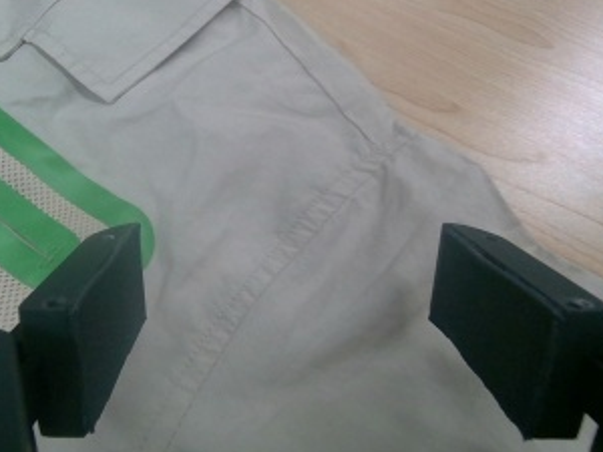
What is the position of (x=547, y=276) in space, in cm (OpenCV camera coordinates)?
(4.0, 0.8, 7.6)

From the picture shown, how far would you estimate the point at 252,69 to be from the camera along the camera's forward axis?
15.9 centimetres

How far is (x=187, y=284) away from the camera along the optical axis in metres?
0.120

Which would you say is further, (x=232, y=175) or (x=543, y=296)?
(x=232, y=175)

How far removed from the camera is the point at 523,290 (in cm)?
7.3

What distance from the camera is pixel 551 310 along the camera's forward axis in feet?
0.224

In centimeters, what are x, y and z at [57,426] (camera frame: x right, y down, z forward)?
(-3.7, 3.1, 6.3)

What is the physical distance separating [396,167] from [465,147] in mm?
27

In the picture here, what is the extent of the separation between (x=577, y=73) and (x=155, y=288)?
178 millimetres

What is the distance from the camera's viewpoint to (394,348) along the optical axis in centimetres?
11.9

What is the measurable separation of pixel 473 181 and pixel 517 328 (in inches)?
3.28

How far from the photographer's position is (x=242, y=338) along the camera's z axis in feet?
0.381

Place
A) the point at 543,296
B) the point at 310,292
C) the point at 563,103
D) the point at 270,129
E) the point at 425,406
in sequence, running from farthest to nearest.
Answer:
1. the point at 563,103
2. the point at 270,129
3. the point at 310,292
4. the point at 425,406
5. the point at 543,296

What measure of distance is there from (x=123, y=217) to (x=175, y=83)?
5.5 cm

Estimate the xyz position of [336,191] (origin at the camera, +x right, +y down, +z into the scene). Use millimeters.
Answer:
(11, -11, 142)

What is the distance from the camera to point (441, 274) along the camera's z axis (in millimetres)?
95

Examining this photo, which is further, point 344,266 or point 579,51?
point 579,51

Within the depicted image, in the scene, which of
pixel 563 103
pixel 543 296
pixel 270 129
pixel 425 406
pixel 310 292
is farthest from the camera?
pixel 563 103

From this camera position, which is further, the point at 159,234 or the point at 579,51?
the point at 579,51

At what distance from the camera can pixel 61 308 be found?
5.9 cm

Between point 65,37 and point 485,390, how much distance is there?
16.8 cm

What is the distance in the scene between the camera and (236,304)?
120 millimetres

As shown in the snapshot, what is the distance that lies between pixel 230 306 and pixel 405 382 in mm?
49
